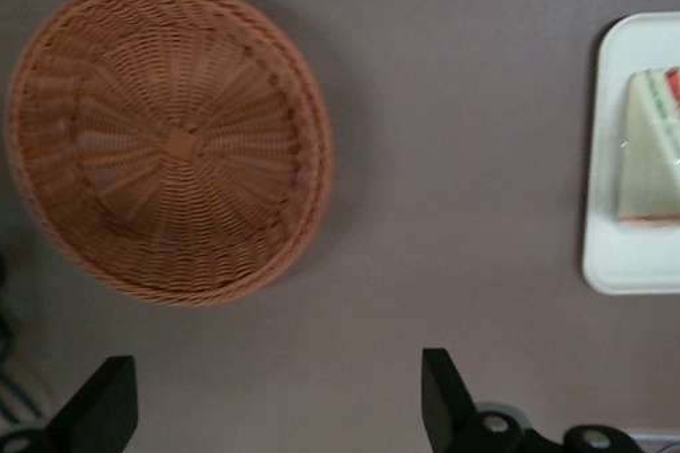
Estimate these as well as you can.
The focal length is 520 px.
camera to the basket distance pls Roughly 49.7 cm from the viewpoint.
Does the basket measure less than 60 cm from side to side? yes
